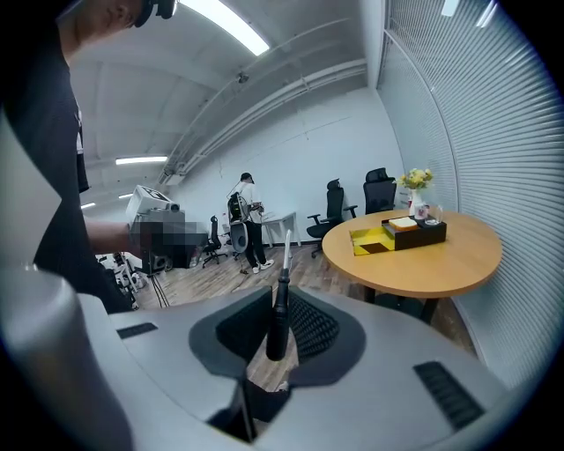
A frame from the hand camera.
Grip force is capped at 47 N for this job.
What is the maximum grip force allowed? 47 N
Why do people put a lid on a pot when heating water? To keep heat in so it boils faster
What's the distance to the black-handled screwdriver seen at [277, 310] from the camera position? Roughly 10 cm.
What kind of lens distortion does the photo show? Strong fisheye curving with dark corners
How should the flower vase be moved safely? Keep it upright and grip it gently
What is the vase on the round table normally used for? It is used for holding and displaying flowers.
